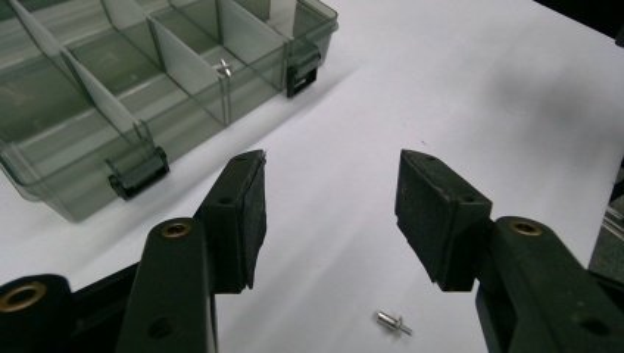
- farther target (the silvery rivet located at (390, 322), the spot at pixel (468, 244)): silvery rivet located at (390, 322)
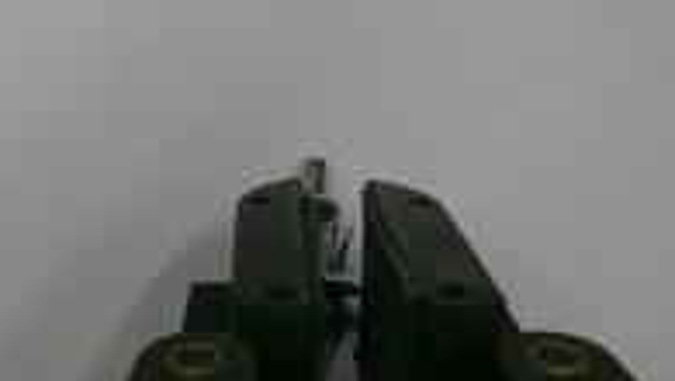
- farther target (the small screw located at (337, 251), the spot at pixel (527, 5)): spot at pixel (527, 5)
